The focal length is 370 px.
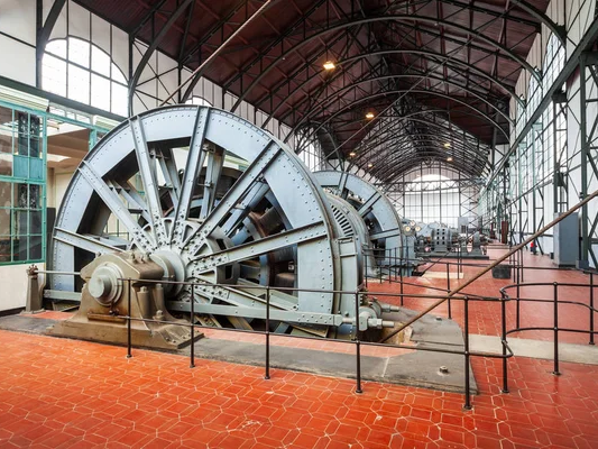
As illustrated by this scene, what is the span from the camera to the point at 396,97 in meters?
28.3

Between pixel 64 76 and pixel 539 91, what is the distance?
19225mm

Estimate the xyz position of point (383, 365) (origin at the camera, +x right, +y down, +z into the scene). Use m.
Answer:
(0.84, 1.40, 3.62)

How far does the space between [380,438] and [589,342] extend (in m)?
3.61

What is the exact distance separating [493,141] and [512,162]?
18.3 ft

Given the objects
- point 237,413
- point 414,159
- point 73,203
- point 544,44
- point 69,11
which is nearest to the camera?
point 237,413

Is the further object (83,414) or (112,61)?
(112,61)

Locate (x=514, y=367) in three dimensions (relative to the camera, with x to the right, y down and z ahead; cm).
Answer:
(218, 145, 368)

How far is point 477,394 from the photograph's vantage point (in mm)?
3049

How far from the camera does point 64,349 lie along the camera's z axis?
14.4 feet

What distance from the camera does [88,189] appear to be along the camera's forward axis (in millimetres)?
6452

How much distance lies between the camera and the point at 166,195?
313 inches

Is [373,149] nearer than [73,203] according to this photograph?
No

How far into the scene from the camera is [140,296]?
4485 millimetres

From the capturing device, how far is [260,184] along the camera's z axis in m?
5.56

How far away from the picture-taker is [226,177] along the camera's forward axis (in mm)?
8162

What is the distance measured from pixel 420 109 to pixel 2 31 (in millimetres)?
29205

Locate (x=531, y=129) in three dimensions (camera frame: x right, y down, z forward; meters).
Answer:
(11.94, -4.87, 18.69)

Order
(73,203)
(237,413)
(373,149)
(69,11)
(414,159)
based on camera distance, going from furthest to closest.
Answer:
(414,159)
(373,149)
(69,11)
(73,203)
(237,413)

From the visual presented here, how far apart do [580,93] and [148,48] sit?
547 inches

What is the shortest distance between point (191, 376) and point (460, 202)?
51.8 m

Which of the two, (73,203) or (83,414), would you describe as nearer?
(83,414)

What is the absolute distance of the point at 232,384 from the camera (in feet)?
11.0
